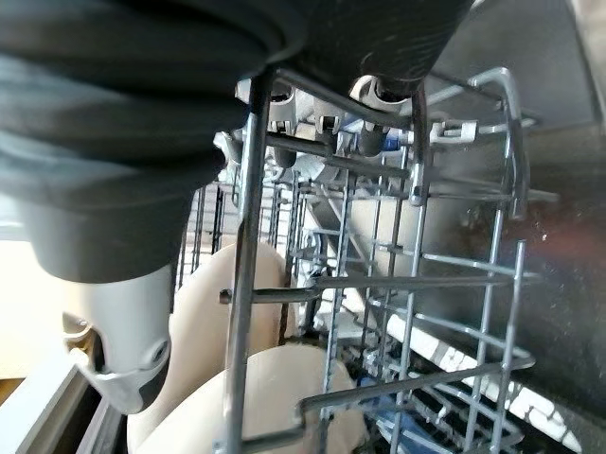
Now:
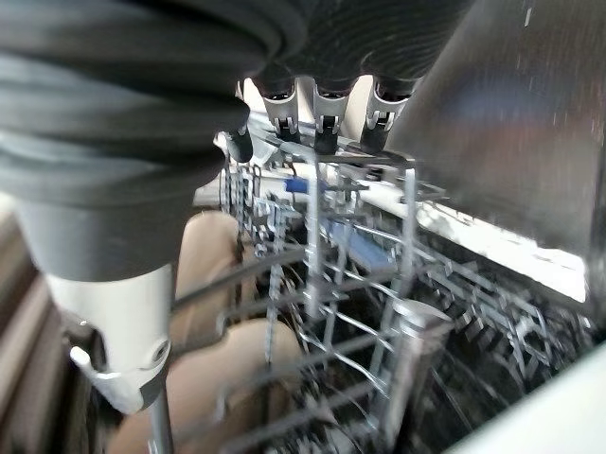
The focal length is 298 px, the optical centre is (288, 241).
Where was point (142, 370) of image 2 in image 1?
on the gripper
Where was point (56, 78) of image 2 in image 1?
on the gripper
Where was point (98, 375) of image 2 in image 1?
on the gripper
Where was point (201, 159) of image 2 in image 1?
on the gripper
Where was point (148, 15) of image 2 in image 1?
on the gripper
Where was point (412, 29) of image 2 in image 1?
on the gripper
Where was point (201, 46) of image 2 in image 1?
on the gripper
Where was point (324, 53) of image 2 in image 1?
on the gripper
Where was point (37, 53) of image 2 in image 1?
on the gripper
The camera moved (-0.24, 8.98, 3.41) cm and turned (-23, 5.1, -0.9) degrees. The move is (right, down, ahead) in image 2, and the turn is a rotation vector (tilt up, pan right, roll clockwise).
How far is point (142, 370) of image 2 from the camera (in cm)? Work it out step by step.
Match in image 1: it moves with the camera, so can't triangulate
Depth by eye ≈ 8.8 cm
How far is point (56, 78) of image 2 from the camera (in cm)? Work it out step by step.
Match in image 1: it moves with the camera, so can't triangulate
Depth by eye ≈ 4.3 cm
